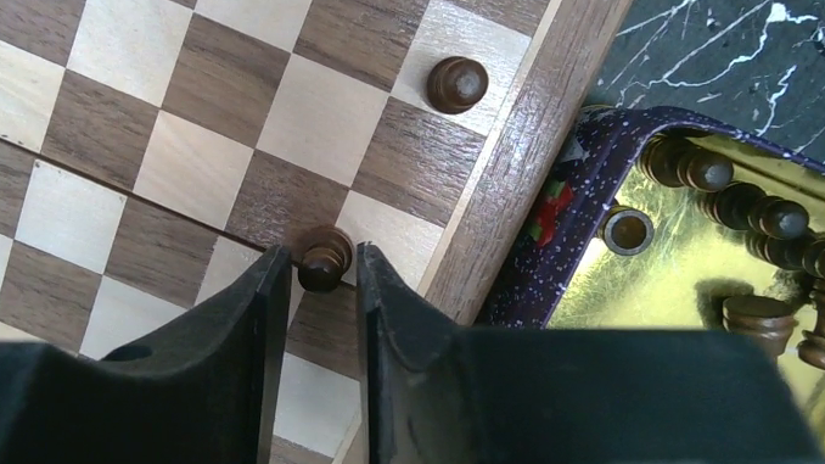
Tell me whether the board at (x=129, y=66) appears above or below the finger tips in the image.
In the image, the board at (x=129, y=66) is above the finger tips.

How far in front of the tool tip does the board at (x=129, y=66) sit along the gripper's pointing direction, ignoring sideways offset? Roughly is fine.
0.05 m forward.

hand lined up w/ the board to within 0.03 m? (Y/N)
N

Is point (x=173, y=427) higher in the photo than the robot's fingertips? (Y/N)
N.

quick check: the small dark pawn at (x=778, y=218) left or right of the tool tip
Right, that's it.

